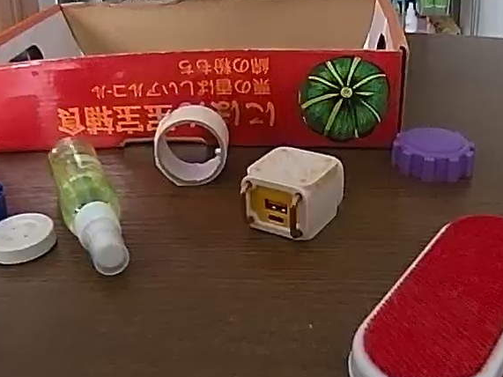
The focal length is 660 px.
To shift a zoomed-in viewing window from the red lint brush seen at column 453, row 315 over to the cream cube seen at column 294, row 194, would the window move left or right?
left
To set a block down between the cream cube seen at column 294, row 194 and the red lint brush seen at column 453, row 315 in the image, which side of the red lint brush seen at column 453, row 315 should it go on, right or left?
left
If one arm comes in from the left edge of the photo and another from the right, which arm is farther from the green spray bottle seen at column 83, row 183, left or right?
right
